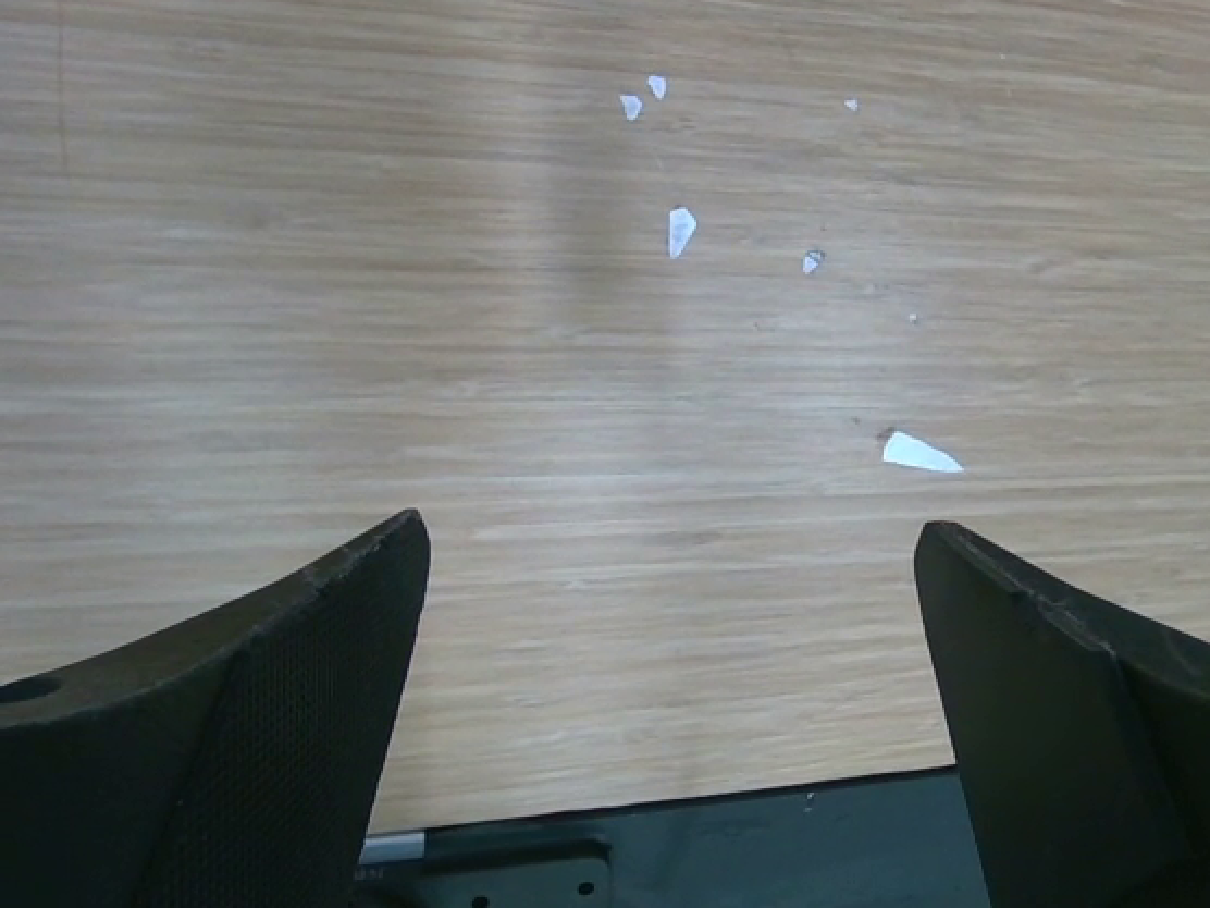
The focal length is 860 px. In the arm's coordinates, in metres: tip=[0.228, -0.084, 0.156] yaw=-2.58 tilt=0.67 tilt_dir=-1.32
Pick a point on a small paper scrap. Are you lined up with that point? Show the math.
Small paper scrap: pixel (906, 451)
Going straight down, the gripper lands at: (582, 384)
Error right in the image ≈ 0.121 m
Error up in the image ≈ -0.031 m
Image right, in the arm's axes = (cos(yaw), sin(yaw)) = (cos(-2.58), sin(-2.58)) = (-0.846, -0.533)
Image up, in the arm's axes = (-sin(yaw), cos(yaw)) = (0.533, -0.846)
Move = error right × image right + error up × image up = 0.121 × (-0.846, -0.533) + (-0.031) × (0.533, -0.846) = (-0.119, -0.038) m
Goal = tip + move = (0.228, -0.084) + (-0.119, -0.038) = (0.109, -0.122) m
Distance to move = √((-0.119)² + (-0.038)²) = 0.125 m
Lined up (within 0.02 m)? 0.125 ≥ 0.02, so no
